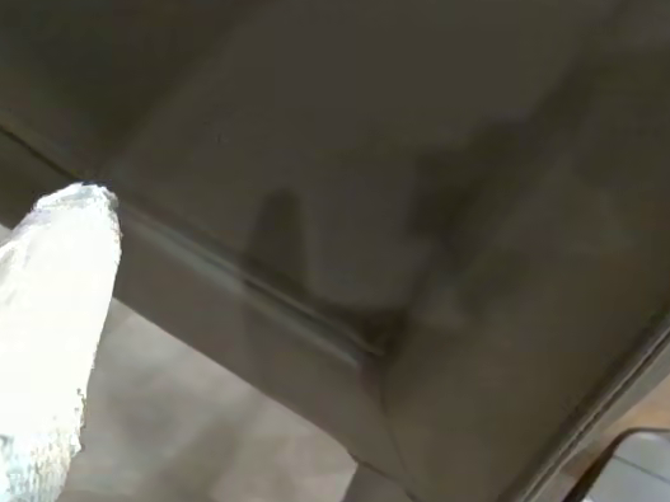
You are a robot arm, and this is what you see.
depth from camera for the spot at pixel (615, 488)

61.0 cm

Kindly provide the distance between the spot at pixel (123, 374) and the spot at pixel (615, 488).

50.0 cm

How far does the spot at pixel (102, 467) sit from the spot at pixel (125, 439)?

3.3 cm

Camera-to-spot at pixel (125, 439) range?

81.4 cm

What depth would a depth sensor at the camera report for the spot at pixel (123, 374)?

86.3 cm

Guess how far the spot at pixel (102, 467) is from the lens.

80.1 cm

